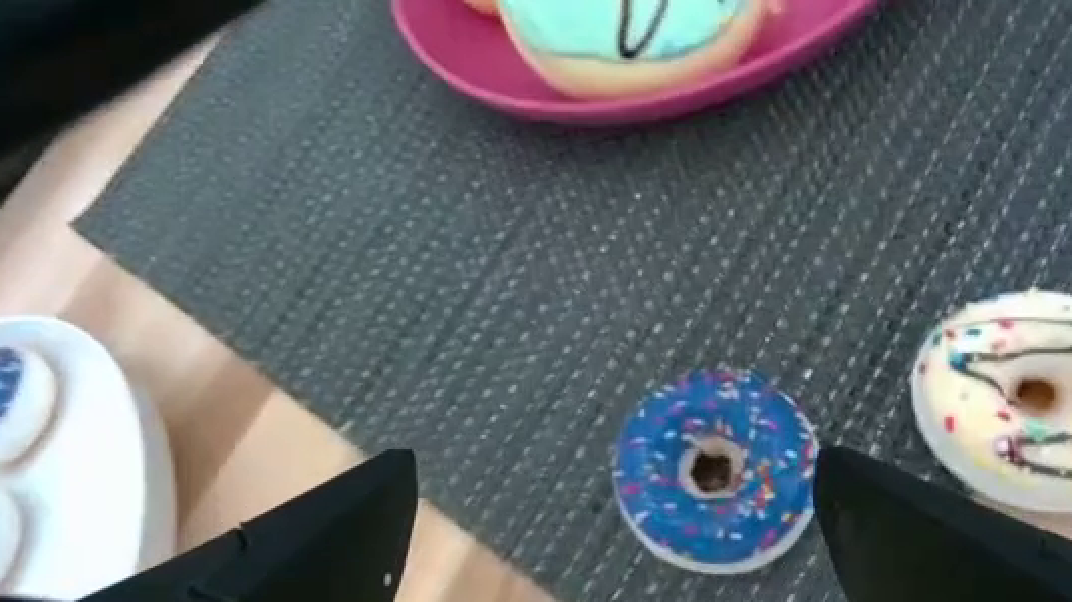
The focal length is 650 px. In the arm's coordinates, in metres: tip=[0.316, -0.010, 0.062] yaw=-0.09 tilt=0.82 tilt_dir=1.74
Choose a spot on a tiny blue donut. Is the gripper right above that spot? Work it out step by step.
Tiny blue donut: pixel (715, 466)
Where the gripper would land: (659, 533)
Gap right in the image ~ 0.015 m
Gap up in the image ~ 0.016 m
Image right, in the arm's axes = (cos(yaw), sin(yaw)) = (cos(-0.09), sin(-0.09)) = (0.996, -0.090)
Image up, in the arm's axes = (-sin(yaw), cos(yaw)) = (0.090, 0.996)
Move = gap right * image right + gap up * image up = 0.015 * (0.996, -0.090) + 0.016 * (0.090, 0.996) = (0.016, 0.015) m
New position = tip + move = (0.316, -0.010) + (0.016, 0.015) = (0.332, 0.005) m
Distance to move = sqrt(0.016**2 + 0.015**2) = 0.022 m
Lined up (within 0.02 m)? 0.022 >= 0.02, so no
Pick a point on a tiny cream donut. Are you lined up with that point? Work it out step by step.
Tiny cream donut: pixel (1042, 398)
Where the gripper would land: (659, 533)
Gap right in the image ~ 0.086 m
Gap up in the image ~ 0.024 m
Image right, in the arm's axes = (cos(yaw), sin(yaw)) = (cos(-0.09), sin(-0.09)) = (0.996, -0.090)
Image up, in the arm's axes = (-sin(yaw), cos(yaw)) = (0.090, 0.996)
Move = gap right * image right + gap up * image up = 0.086 * (0.996, -0.090) + 0.024 * (0.090, 0.996) = (0.088, 0.016) m
New position = tip + move = (0.316, -0.010) + (0.088, 0.016) = (0.404, 0.006) m
Distance to move = sqrt(0.088**2 + 0.016**2) = 0.089 m
Lined up (within 0.02 m)? 0.089 >= 0.02, so no
